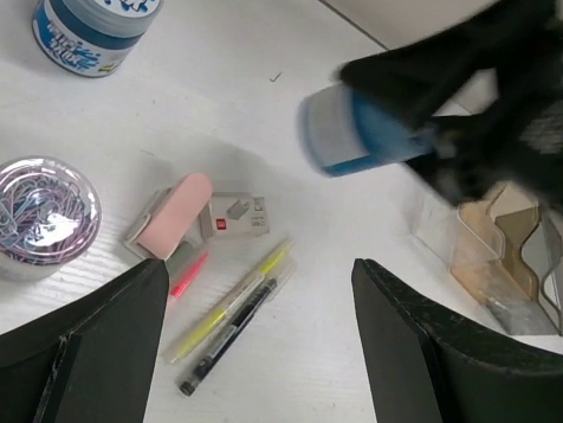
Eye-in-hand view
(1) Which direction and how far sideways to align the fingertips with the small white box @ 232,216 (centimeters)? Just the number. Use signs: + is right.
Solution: -2.7
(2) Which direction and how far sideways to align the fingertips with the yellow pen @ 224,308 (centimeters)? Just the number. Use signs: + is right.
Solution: -3.2
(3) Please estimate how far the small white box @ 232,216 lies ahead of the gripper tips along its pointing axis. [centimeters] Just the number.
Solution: 14.3
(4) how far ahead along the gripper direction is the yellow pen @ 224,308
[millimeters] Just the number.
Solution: 82
